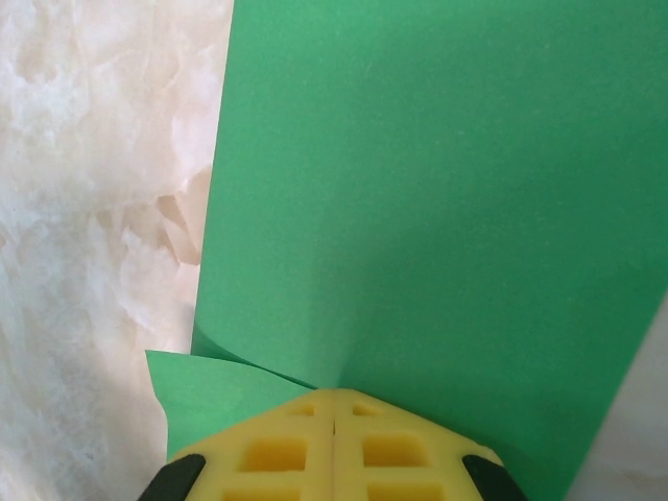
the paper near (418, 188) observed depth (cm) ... 7.8
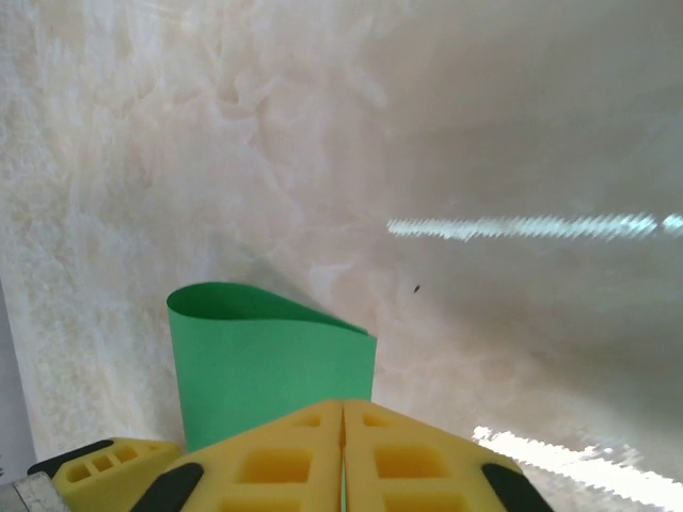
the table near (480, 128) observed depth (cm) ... 10.2
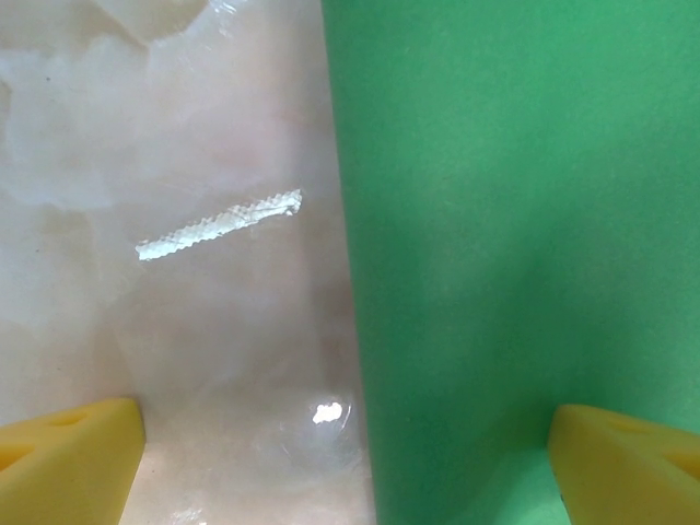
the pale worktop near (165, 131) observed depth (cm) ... 8.0
